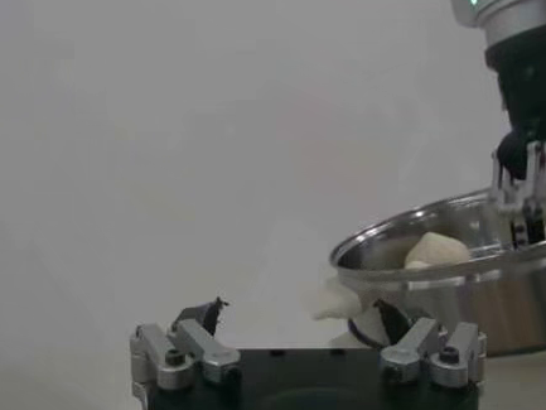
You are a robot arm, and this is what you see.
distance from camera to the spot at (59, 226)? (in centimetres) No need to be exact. about 67 centimetres
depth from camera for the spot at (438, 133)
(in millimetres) about 715 millimetres
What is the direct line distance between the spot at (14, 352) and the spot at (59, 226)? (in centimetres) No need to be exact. about 22 centimetres
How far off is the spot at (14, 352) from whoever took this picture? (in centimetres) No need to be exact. about 68 centimetres
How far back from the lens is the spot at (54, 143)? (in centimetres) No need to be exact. about 66 centimetres
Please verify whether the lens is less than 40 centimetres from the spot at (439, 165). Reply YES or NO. NO
